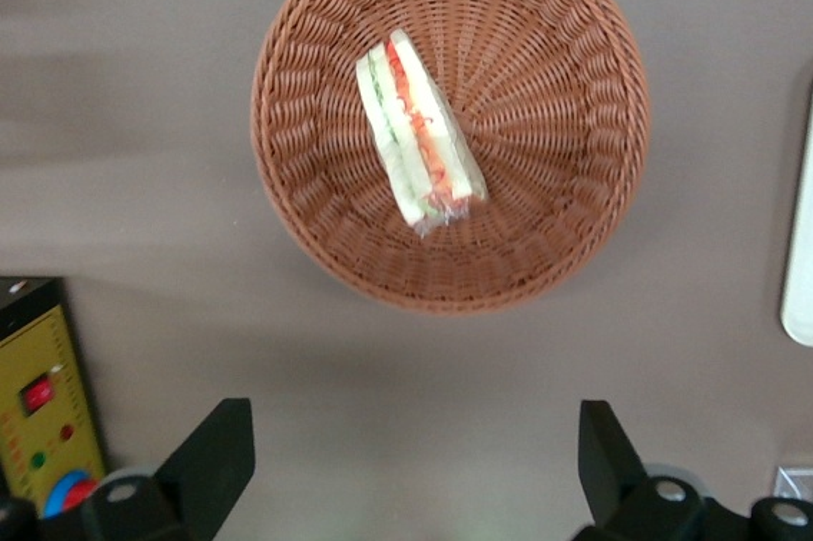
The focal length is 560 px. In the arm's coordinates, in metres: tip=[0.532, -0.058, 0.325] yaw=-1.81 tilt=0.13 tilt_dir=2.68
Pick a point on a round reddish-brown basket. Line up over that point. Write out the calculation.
Round reddish-brown basket: at (558, 35)
Where the gripper would land: (449, 220)
Error right in the image: about 0.081 m
Error up in the image: about 0.114 m
Image right, in the arm's axes = (cos(yaw), sin(yaw)) = (cos(-1.81), sin(-1.81)) = (-0.237, -0.972)
Image up, in the arm's axes = (-sin(yaw), cos(yaw)) = (0.972, -0.237)
Move = error right * image right + error up * image up = 0.081 * (-0.237, -0.972) + 0.114 * (0.972, -0.237) = (0.092, -0.106) m
New position = tip + move = (0.532, -0.058) + (0.092, -0.106) = (0.624, -0.164) m
Distance to move = sqrt(0.092^2 + (-0.106)^2) = 0.140 m
Lined up to begin with (within 0.02 m)? 0.140 >= 0.02, so no
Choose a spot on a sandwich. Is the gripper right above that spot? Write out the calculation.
Sandwich: at (418, 133)
Where the gripper would land: (449, 220)
Error right in the image: about -0.021 m
Error up in the image: about 0.051 m
Image right, in the arm's axes = (cos(yaw), sin(yaw)) = (cos(-1.81), sin(-1.81)) = (-0.237, -0.972)
Image up, in the arm's axes = (-sin(yaw), cos(yaw)) = (0.972, -0.237)
Move = error right * image right + error up * image up = -0.021 * (-0.237, -0.972) + 0.051 * (0.972, -0.237) = (0.055, 0.008) m
New position = tip + move = (0.532, -0.058) + (0.055, 0.008) = (0.587, -0.050) m
Distance to move = sqrt(0.055^2 + 0.008^2) = 0.056 m
Lined up (within 0.02 m)? 0.056 >= 0.02, so no
